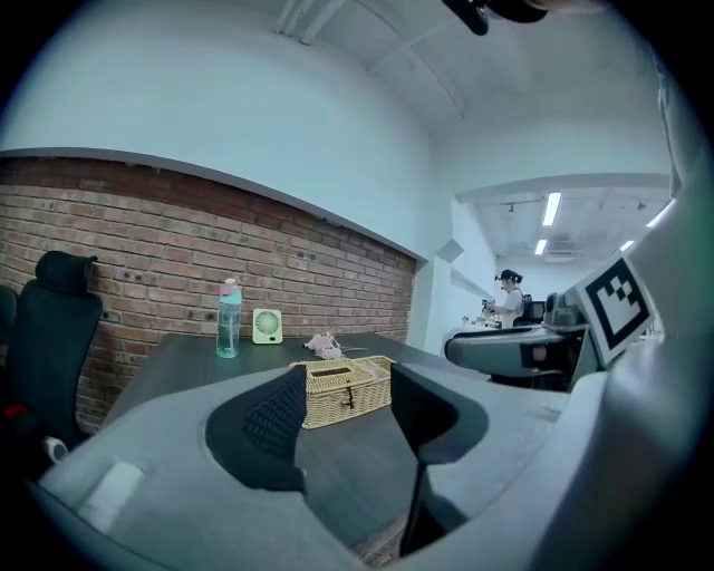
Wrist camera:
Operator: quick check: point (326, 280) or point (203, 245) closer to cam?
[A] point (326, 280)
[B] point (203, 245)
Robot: B
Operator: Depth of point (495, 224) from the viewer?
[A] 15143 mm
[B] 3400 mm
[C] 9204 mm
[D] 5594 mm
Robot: B
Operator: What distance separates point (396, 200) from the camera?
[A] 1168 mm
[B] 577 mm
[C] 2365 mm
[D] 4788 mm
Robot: A
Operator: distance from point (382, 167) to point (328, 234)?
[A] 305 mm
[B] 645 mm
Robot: B
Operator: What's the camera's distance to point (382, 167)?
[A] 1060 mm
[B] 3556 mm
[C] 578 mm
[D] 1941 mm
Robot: A
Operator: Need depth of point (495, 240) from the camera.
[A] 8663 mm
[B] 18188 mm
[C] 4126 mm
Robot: C
